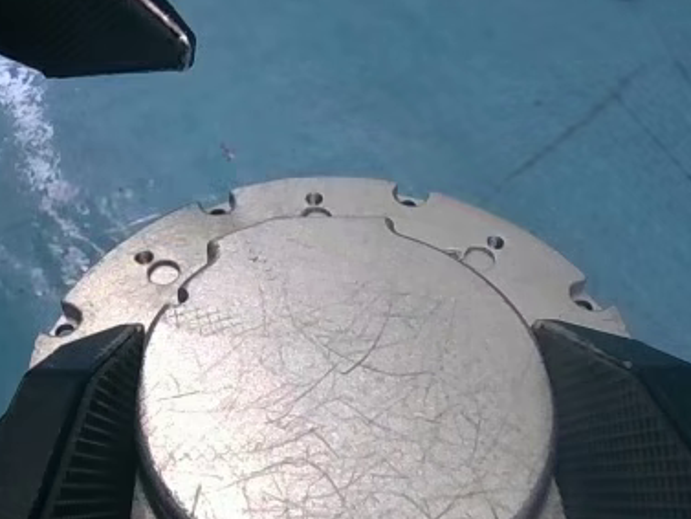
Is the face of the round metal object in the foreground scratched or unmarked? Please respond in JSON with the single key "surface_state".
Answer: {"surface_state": "scratched"}
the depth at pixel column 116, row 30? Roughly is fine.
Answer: 11 centimetres
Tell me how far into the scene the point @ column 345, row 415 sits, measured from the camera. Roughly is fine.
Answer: 9 centimetres
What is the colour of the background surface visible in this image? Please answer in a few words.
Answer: Blue, with some whitish marks.
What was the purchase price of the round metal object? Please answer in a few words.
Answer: The photo cannot show that.
